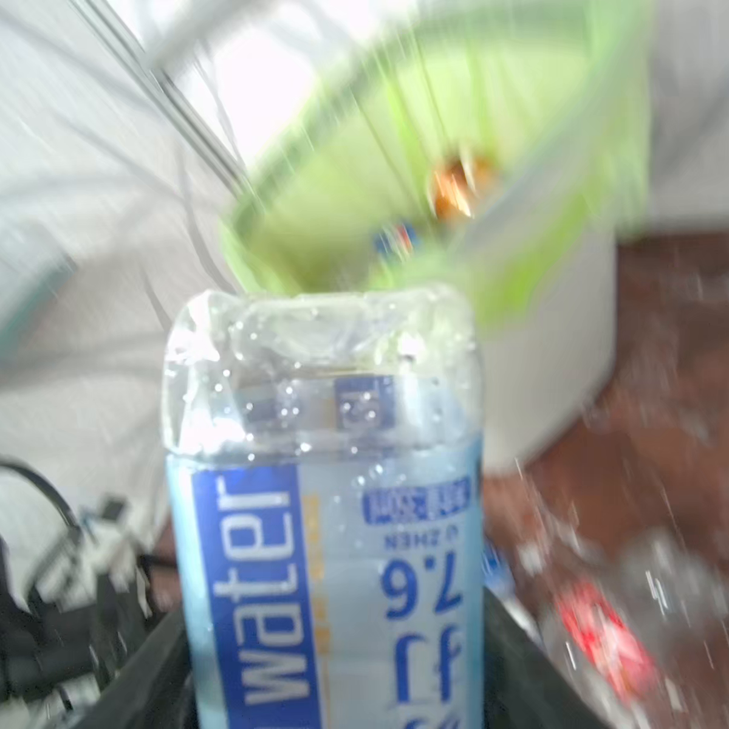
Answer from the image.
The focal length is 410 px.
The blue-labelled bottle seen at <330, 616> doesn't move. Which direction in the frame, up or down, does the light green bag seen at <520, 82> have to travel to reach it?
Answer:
down
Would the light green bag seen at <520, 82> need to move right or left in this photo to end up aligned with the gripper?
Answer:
left
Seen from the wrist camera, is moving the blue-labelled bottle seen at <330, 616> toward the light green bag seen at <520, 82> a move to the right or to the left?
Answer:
right
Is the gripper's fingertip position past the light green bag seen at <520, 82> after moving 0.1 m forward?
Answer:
no
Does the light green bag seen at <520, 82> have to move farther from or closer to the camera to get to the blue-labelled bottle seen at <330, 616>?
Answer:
closer
